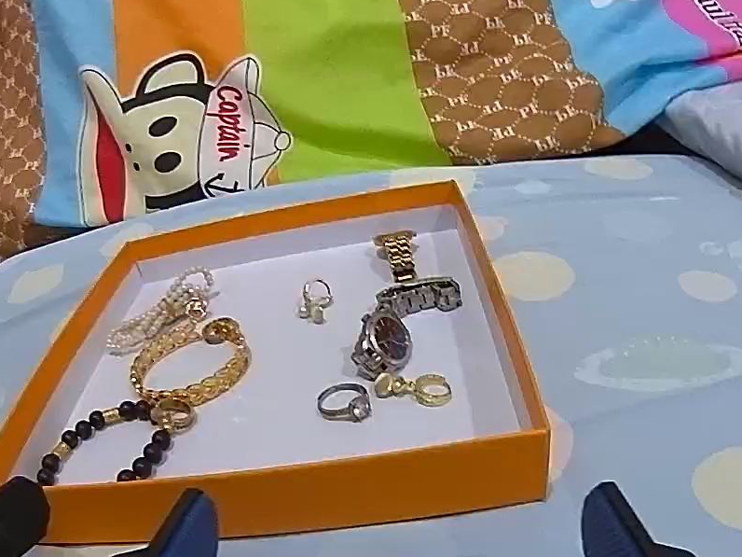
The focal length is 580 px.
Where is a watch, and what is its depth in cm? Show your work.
Location: (384, 346)
Edges: (373, 380), (394, 313)
Size in pixels = √((394 - 373)² + (380 - 313)²) = 70 px
True size ≈ 3.1 cm
Depth = focal length · true size / size in pixels = 580 · 3.1 / 70 = 25.7 cm
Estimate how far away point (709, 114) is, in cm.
36.6
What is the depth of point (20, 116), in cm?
50.9
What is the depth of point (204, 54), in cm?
47.0
